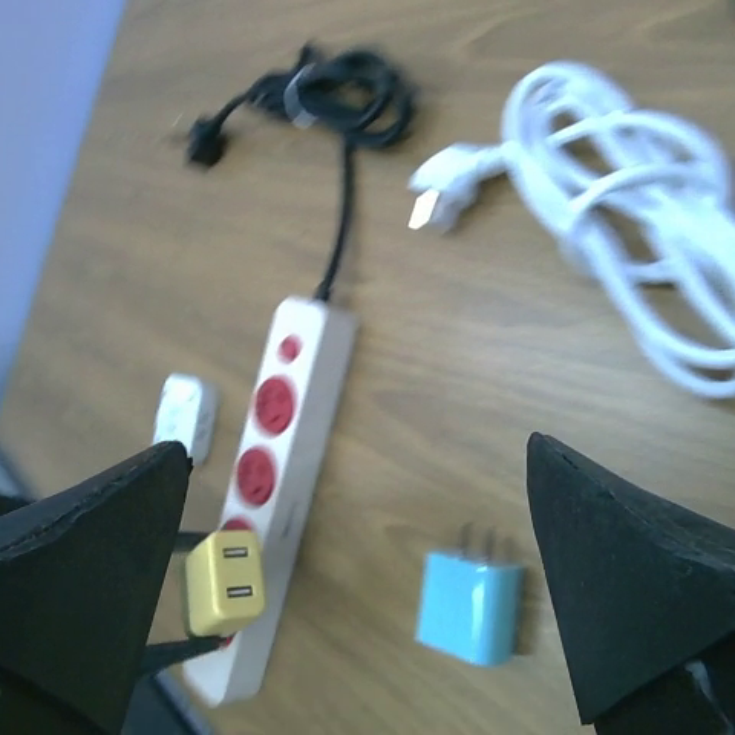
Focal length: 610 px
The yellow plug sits twenty-eight centimetres from the camera.
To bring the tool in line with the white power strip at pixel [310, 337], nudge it left.
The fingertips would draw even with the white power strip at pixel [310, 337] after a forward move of seventeen centimetres.
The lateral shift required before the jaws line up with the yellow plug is six centimetres to the left.
